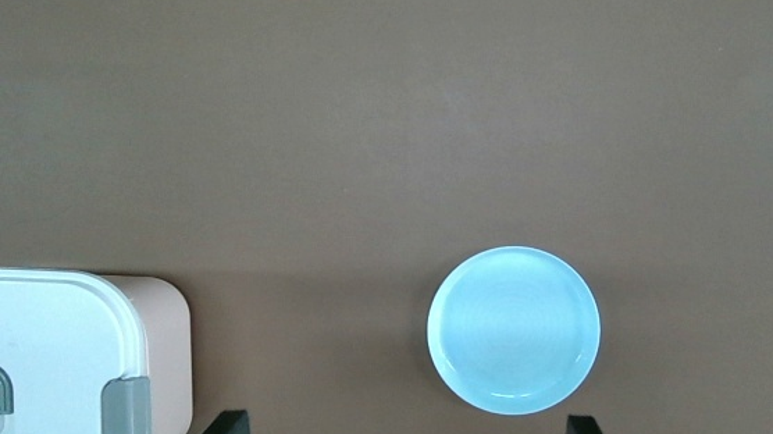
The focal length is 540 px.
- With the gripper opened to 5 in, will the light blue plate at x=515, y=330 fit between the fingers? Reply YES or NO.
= NO
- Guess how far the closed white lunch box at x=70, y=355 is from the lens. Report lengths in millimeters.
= 446
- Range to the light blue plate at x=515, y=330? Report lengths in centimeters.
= 59.0
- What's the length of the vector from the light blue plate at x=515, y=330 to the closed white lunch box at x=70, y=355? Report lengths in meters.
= 0.415
